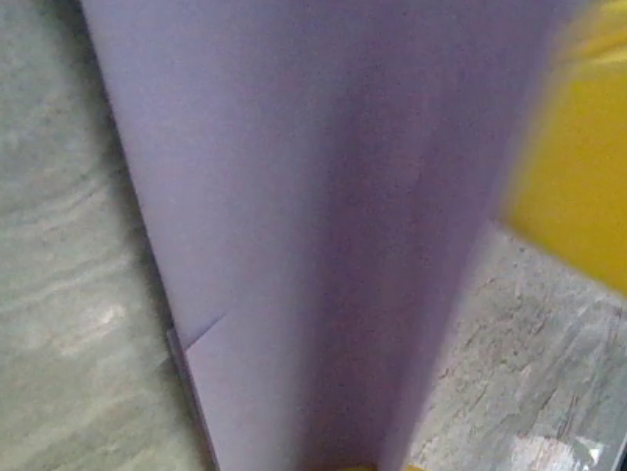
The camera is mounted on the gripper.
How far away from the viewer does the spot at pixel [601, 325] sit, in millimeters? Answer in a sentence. The spot at pixel [601, 325] has a depth from the camera of 206 millimeters.
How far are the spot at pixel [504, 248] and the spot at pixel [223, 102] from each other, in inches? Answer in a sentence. In the real scene, the spot at pixel [504, 248] and the spot at pixel [223, 102] are separated by 3.4 inches, point to point.
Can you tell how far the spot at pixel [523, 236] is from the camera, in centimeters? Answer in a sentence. The camera is separated from the spot at pixel [523, 236] by 6.2 centimeters.
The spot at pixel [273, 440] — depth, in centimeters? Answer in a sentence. The distance between the lens and the spot at pixel [273, 440] is 7.8 centimeters.
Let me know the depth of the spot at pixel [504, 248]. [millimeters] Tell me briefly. The spot at pixel [504, 248] sits 132 millimeters from the camera.
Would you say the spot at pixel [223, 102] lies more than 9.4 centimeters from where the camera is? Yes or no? No
